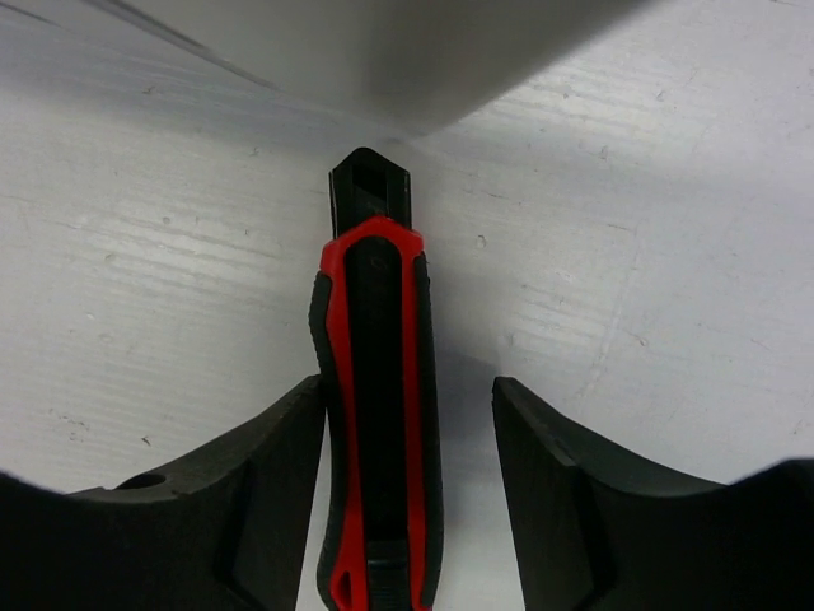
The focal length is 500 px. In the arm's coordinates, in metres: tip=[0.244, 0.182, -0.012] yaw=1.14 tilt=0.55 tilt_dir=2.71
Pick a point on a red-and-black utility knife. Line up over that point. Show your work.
Red-and-black utility knife: pixel (375, 420)
Where the gripper would land: (406, 387)
Offset right in the image ≈ -0.008 m
Offset up in the image ≈ 0.000 m
Image right, in the arm's axes = (cos(yaw), sin(yaw)) = (cos(1.14), sin(1.14)) = (0.418, 0.909)
Image up, in the arm's axes = (-sin(yaw), cos(yaw)) = (-0.909, 0.418)
Move = offset right * image right + offset up * image up = -0.008 * (0.418, 0.909) + 0.000 * (-0.909, 0.418) = (-0.003, -0.007) m
New position = tip + move = (0.244, 0.182) + (-0.003, -0.007) = (0.241, 0.175) m
Distance to move = sqrt((-0.003)^2 + (-0.007)^2) = 0.008 m
Lined up to begin with (within 0.02 m)? 0.008 < 0.02, so yes
